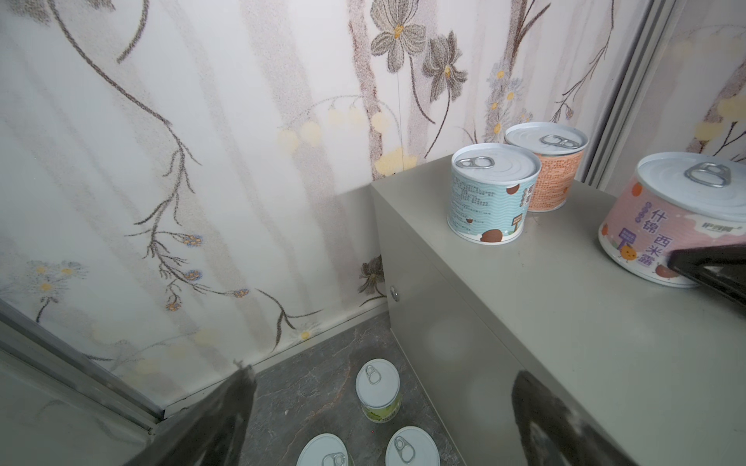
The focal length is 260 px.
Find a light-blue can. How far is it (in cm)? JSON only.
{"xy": [490, 193], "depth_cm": 21.4}
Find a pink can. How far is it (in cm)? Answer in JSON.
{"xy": [682, 218], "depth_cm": 16.5}
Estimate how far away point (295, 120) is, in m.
0.385
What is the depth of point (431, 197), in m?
0.314
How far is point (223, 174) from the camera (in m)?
0.377
